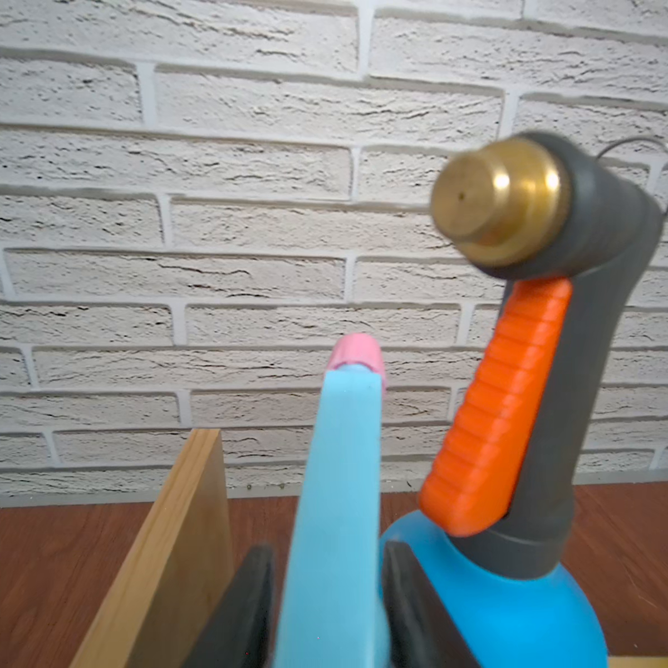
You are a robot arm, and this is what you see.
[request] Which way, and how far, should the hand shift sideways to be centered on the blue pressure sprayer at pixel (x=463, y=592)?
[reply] It's 4 cm right.
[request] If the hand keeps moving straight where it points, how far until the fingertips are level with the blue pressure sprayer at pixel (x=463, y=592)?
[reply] Still 1 cm.
